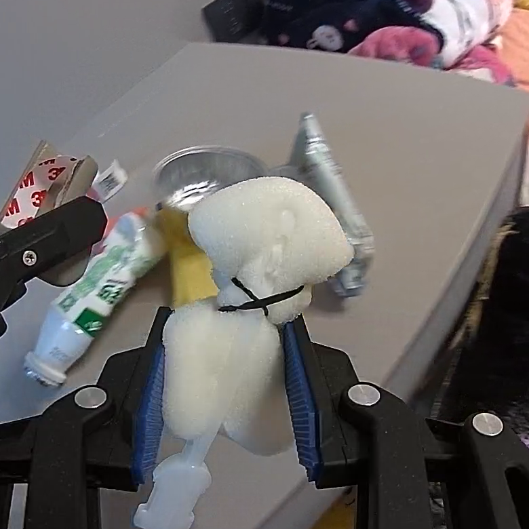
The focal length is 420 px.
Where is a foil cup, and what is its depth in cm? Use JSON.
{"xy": [200, 171], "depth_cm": 31.9}
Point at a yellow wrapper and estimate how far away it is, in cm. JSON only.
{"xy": [187, 272], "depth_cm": 26.9}
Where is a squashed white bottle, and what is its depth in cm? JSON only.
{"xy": [91, 293], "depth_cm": 26.4}
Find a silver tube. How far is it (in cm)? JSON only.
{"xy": [330, 179], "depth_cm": 26.8}
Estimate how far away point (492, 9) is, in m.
0.651
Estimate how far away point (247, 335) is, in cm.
10.2
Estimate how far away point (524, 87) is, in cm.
64.6
